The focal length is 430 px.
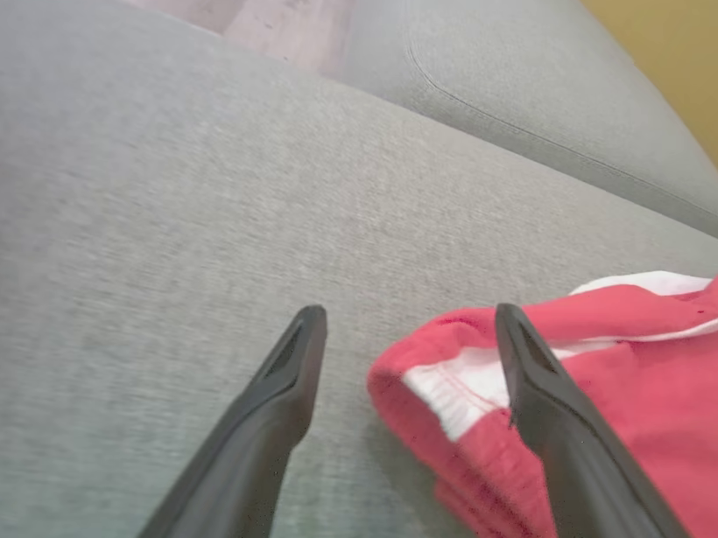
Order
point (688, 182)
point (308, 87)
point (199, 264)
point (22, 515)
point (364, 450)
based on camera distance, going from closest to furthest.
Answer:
point (22, 515), point (364, 450), point (199, 264), point (308, 87), point (688, 182)

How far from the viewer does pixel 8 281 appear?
12.8 cm

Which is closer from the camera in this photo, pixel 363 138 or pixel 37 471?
pixel 37 471

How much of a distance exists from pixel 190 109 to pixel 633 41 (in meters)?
1.138

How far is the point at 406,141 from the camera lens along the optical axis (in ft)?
0.848

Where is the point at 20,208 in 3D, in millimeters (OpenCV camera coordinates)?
(-105, -19, 144)

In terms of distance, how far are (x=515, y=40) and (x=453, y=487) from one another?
0.569 m

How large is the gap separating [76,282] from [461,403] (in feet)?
0.381

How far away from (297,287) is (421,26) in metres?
0.473

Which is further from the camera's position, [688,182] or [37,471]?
[688,182]

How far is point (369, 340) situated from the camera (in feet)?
0.491

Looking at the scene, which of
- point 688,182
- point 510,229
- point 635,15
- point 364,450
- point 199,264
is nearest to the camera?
point 364,450

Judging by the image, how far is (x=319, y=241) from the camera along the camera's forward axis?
0.173 meters

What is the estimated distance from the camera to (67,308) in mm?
127

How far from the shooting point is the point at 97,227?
0.147 meters

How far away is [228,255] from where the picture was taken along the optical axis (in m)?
0.155

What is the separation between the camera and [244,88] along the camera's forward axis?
23.5cm

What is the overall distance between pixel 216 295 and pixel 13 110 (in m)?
0.110

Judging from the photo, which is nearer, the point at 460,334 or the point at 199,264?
the point at 460,334

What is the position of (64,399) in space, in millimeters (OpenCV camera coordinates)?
(-74, 33, 113)

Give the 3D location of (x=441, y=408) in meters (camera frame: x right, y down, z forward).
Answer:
(0.022, 0.037, 0.111)

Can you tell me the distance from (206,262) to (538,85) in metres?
0.472

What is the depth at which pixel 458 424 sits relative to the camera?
4.25 inches
